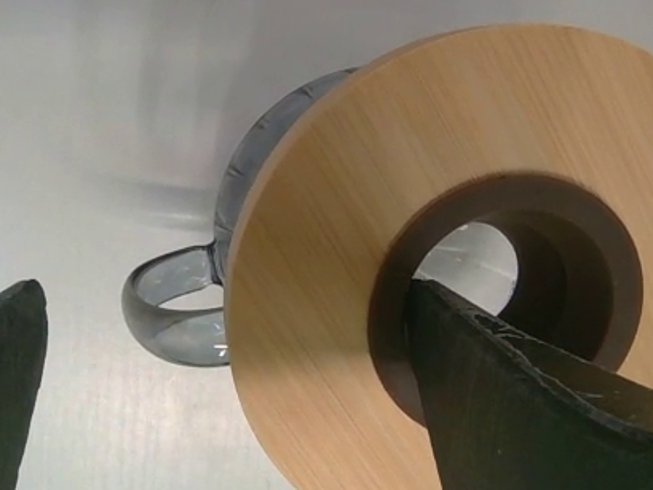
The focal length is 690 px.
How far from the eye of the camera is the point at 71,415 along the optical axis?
0.829 ft

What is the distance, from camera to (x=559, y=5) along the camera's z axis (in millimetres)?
251

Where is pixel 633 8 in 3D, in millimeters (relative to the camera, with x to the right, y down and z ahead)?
(109, -85, 258)

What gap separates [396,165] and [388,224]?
0.012m

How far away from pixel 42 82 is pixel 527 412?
0.622 ft

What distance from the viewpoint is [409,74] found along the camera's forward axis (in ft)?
0.448

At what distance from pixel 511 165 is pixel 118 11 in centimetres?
14.3

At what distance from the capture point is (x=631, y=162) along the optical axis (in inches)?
5.92

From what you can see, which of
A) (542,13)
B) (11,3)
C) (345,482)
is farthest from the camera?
(542,13)

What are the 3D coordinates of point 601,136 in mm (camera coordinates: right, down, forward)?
(55, -22, 147)

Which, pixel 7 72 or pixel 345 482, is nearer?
pixel 345 482

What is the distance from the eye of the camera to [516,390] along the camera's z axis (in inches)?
3.87

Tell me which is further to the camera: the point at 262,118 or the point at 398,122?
the point at 262,118

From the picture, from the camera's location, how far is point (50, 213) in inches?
9.09

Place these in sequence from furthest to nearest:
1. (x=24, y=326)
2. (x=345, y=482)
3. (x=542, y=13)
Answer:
(x=542, y=13) → (x=345, y=482) → (x=24, y=326)

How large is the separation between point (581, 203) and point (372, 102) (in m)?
0.049

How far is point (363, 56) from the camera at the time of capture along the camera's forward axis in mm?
241

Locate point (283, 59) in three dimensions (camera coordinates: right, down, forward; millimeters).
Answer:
(-15, -64, 235)

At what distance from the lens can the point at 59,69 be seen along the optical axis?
21.9 cm

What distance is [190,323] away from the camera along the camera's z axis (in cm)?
18.2

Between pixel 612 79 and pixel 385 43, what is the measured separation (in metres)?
0.110

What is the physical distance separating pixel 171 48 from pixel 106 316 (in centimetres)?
9.9

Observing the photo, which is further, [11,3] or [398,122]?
[11,3]
